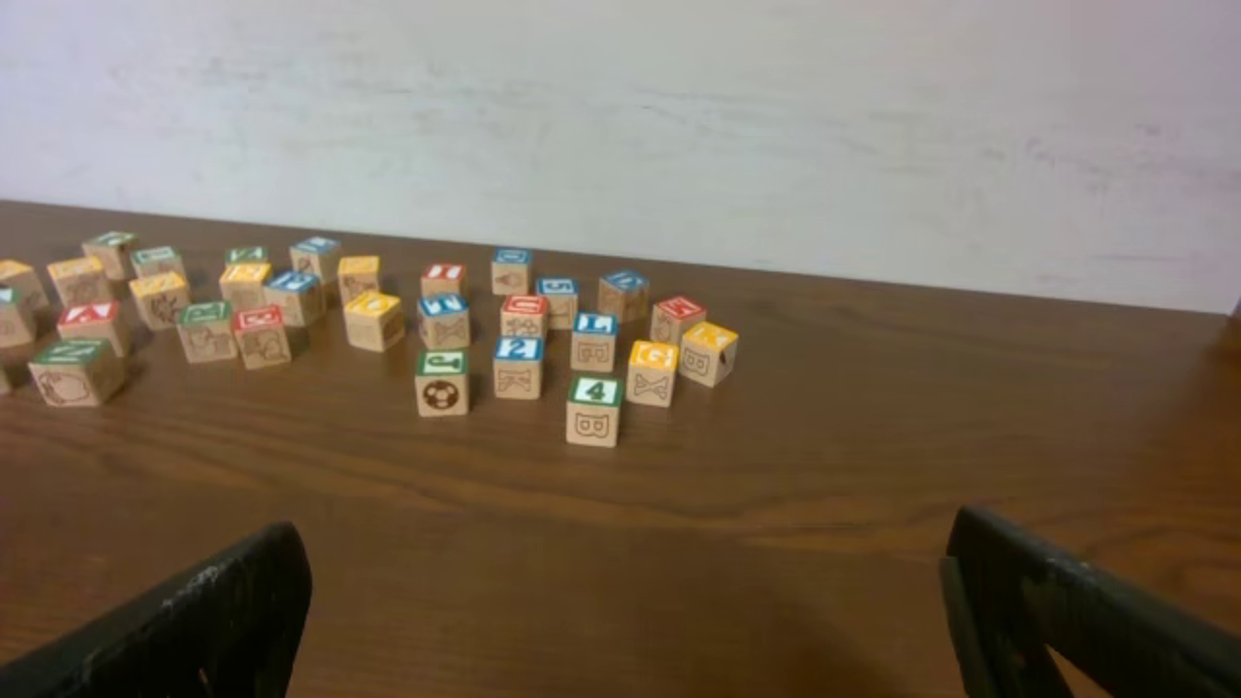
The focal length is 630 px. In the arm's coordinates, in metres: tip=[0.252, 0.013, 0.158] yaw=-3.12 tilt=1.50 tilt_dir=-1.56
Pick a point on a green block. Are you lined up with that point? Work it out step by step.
Green block: at (592, 390)
Spot straight below the gripper: below the image
Error right in the image ≈ -0.008 m
Error up in the image ≈ 0.249 m
Image right, in the arm's axes = (cos(yaw), sin(yaw)) = (cos(-3.12), sin(-3.12)) = (-1.000, -0.022)
Image up, in the arm's axes = (-sin(yaw), cos(yaw)) = (0.022, -1.000)
Move = error right × image right + error up × image up = -0.008 × (-1.000, -0.022) + 0.249 × (0.022, -1.000) = (0.013, -0.249) m
Goal = tip + move = (0.252, 0.013) + (0.013, -0.249) = (0.265, -0.236) m
Length of the move = √(0.013² + (-0.249)²) = 0.249 m
Lined up (within 0.02 m)? 0.249 ≥ 0.02, so no
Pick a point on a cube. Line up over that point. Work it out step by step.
Cube: at (74, 369)
Spot straight below the gripper: below the image
Error right in the image ≈ -0.309 m
Error up in the image ≈ 0.243 m
Image right, in the arm's axes = (cos(yaw), sin(yaw)) = (cos(-3.12), sin(-3.12)) = (-1.000, -0.022)
Image up, in the arm's axes = (-sin(yaw), cos(yaw)) = (0.022, -1.000)
Move = error right × image right + error up × image up = -0.309 × (-1.000, -0.022) + 0.243 × (0.022, -1.000) = (0.314, -0.236) m
Goal = tip + move = (0.252, 0.013) + (0.314, -0.236) = (0.566, -0.223) m
Length of the move = √(0.314² + (-0.236)²) = 0.393 m
Lined up before moving (within 0.02 m)? 0.393 ≥ 0.02, so no
